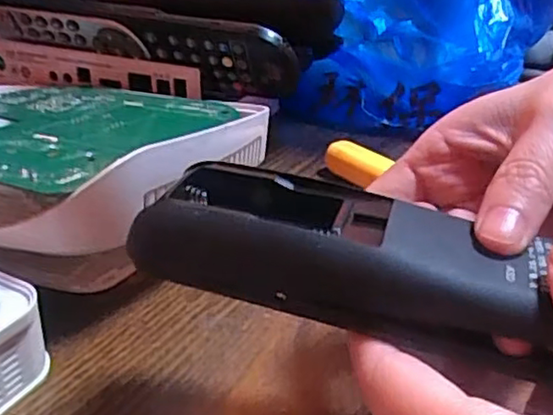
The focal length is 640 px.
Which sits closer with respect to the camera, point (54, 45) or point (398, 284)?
point (398, 284)

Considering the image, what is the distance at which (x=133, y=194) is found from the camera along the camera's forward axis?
0.234m

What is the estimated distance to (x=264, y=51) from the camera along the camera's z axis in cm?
33.5

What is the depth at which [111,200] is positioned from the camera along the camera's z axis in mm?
230

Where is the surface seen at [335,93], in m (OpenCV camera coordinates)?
(0.041, -0.079, 0.443)

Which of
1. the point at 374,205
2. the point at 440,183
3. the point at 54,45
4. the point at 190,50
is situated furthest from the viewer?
the point at 54,45

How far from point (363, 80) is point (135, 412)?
0.957 feet

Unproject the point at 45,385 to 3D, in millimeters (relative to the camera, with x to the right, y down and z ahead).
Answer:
(-77, 60, 228)

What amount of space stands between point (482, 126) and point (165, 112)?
159 mm

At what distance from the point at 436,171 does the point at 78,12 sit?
0.796 feet

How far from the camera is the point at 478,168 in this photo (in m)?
0.210

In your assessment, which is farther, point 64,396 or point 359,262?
point 64,396

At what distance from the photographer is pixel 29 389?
0.735 ft

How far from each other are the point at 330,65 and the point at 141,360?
27.2 centimetres

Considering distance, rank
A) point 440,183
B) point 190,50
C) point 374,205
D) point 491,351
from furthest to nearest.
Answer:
point 190,50
point 440,183
point 374,205
point 491,351

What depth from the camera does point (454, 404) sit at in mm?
137

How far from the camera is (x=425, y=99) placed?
1.388 feet

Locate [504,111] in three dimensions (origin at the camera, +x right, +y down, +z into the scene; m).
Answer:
(0.076, -0.032, 0.206)

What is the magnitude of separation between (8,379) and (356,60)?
0.315m

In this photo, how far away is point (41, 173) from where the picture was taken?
0.774 feet

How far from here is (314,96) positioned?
44.3 centimetres

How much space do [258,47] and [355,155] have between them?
3.28 inches
